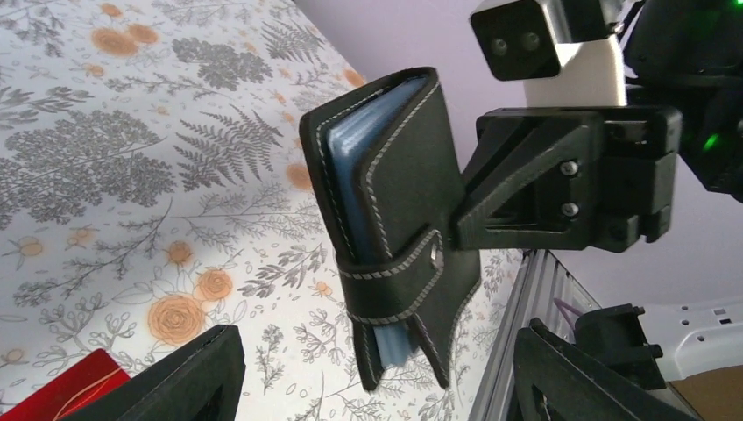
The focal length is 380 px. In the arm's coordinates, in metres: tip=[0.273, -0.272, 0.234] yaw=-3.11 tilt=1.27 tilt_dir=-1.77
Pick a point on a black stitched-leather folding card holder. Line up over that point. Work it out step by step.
Black stitched-leather folding card holder: at (378, 145)
Where the gripper would land: below the image
Gap right in the image ~ -0.014 m
Gap up in the image ~ 0.048 m
Image right, in the arm's axes = (cos(yaw), sin(yaw)) = (cos(-3.11), sin(-3.11)) = (-1.000, -0.032)
Image up, in the arm's axes = (-sin(yaw), cos(yaw)) = (0.032, -1.000)
Move = gap right * image right + gap up * image up = -0.014 * (-1.000, -0.032) + 0.048 * (0.032, -1.000) = (0.016, -0.048) m
Goal = tip + move = (0.273, -0.272) + (0.016, -0.048) = (0.289, -0.320) m
Length of the move = sqrt(0.016**2 + (-0.048)**2) = 0.051 m
Already lined up (within 0.02 m)? 0.051 >= 0.02, so no
